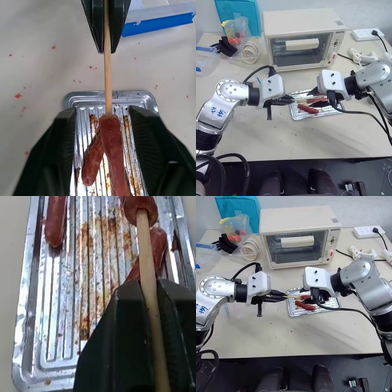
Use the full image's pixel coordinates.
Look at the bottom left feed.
Q1. I'd like the distance from the camera to the metal tray at (28, 374). I need it in centimetres.
A1. Roughly 23 centimeters.

Q2. What's the distance from my viewpoint to the spot at (73, 238) in centimetres?
A2. Estimated at 27 centimeters.

Q3. Distance of the wooden skewer at (150, 261) from the lens in centimetres?
A3. It's roughly 10 centimeters from the lens.

Q4. The spot at (41, 309) is less than 50 centimeters from camera, true?
A4. yes

Q5. The metal tray at (28, 374) and the wooden skewer at (150, 261): distance in centimetres?
A5. That's roughly 16 centimeters.

Q6. Please compute the straight-line distance between the spot at (35, 388) and the spot at (70, 246). I need it in centimetres.
A6. Roughly 12 centimeters in a straight line.

Q7. Say the depth of the spot at (70, 246). I need it in centimetres.
A7. 27 centimeters from the camera.

Q8. whats closer to the camera the spot at (154, 334) or the spot at (35, 388)
A8. the spot at (154, 334)

